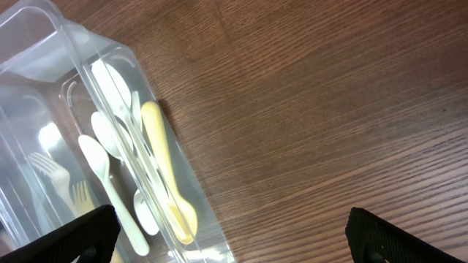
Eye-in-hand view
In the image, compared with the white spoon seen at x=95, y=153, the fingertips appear lower.
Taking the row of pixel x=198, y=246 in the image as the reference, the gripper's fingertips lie above it.
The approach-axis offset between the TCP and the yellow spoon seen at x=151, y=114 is 15.9 cm.
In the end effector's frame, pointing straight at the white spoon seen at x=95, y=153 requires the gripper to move down.
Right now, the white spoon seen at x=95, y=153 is 23.1 cm from the gripper tips.
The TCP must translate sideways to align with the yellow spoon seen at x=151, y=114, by 8.4 cm left.
